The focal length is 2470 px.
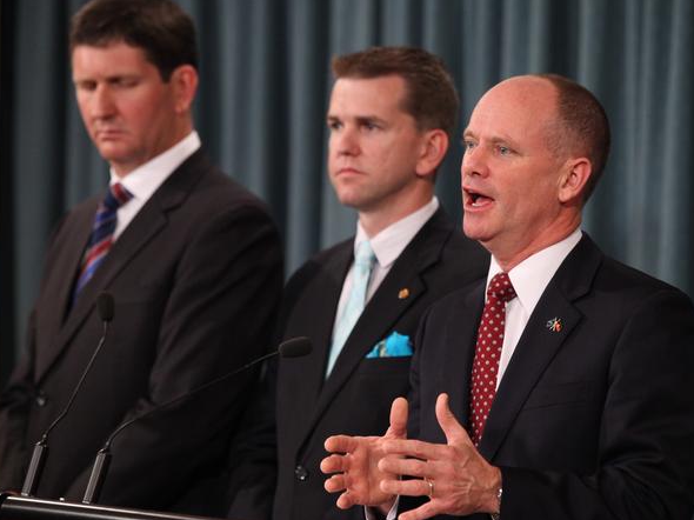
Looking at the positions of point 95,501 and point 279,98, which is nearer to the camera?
point 95,501

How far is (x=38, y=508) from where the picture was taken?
4261 mm

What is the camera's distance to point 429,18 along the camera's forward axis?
834 cm

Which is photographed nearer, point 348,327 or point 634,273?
point 634,273

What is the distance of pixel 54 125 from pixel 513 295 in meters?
5.20

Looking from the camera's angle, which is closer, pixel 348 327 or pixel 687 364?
pixel 687 364

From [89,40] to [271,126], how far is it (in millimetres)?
1977

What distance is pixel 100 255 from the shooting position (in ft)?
23.7

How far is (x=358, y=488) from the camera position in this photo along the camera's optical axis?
15.3 feet

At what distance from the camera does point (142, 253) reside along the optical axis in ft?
22.7

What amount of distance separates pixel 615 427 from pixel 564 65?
329 centimetres

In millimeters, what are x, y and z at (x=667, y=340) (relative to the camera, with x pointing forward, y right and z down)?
(4754, 617, 155)

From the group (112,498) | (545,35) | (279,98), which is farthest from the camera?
(279,98)

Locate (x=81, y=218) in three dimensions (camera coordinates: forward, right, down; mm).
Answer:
(7715, -828, -130)

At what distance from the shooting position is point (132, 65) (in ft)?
23.9

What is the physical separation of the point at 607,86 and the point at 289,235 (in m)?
1.90

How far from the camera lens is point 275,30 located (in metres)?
9.27

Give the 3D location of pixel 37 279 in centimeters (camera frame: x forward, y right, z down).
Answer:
(1019, -128, 8)

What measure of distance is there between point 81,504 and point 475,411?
3.81 feet

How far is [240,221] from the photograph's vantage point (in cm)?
683

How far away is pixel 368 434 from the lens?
5.99 m

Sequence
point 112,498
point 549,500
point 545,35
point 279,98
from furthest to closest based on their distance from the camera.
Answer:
point 279,98 > point 545,35 > point 112,498 > point 549,500

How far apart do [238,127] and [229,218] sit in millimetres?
2590
